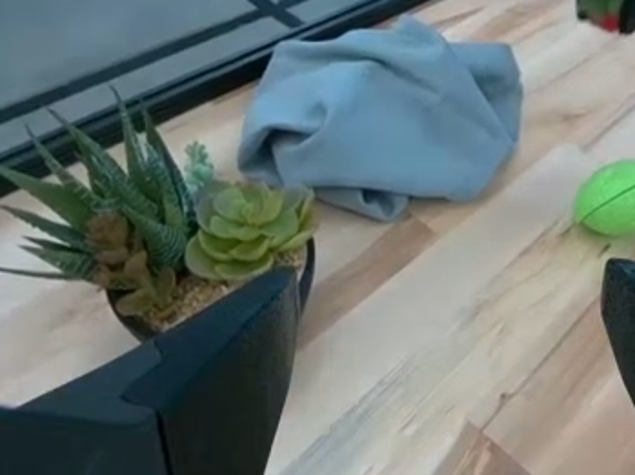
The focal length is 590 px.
Q: Return the name of the smaller real object: the grey cloth seen at (381,124) or the green fruit seen at (624,199). Return JSON.
A: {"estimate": "green fruit"}
Q: Given the location of the grey cloth seen at (381,124), what camera-frame translation (left/right, up/down, forward/back) would bring the potted plant seen at (166,235) to it? Give it in centimeters. A rough figure will do. Positive means right and down and forward. Return JSON.
A: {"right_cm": 9, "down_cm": -6, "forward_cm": 13}
Q: Direction check: does moving the green fruit seen at (624,199) to the grey cloth seen at (381,124) mean going left or right in the image? Return JSON.
A: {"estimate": "left"}
